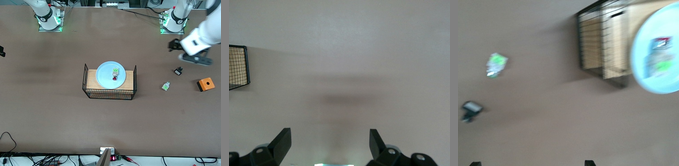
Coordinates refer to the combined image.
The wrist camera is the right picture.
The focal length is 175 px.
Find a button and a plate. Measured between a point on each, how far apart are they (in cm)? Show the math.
Button: pixel (659, 56), depth ≈ 38.1 cm
Plate: pixel (669, 84), depth ≈ 40.0 cm
Offset in the image plane ≈ 7.1 cm
Depth offset = 40.0 - 38.1 = 1.9 cm
Distance = √(offset in the image plane² + depth offset²) = √(7.1² + 1.9²) = 7.3 cm
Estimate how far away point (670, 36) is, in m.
0.371
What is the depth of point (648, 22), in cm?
34.6
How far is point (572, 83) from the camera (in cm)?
54.4
